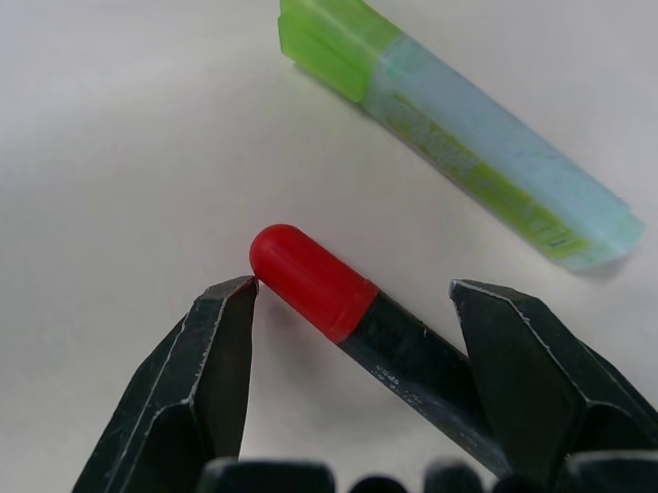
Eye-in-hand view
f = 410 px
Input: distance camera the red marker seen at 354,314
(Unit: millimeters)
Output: Around 101 mm.
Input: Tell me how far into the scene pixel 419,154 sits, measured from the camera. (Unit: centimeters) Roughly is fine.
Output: Around 13 cm.
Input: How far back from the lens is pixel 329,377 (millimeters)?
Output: Around 110 mm.
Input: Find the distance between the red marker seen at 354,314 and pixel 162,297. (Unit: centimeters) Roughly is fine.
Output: Around 5 cm.
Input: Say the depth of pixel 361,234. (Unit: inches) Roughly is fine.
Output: Around 5 in.
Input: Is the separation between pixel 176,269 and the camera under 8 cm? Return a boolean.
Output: False
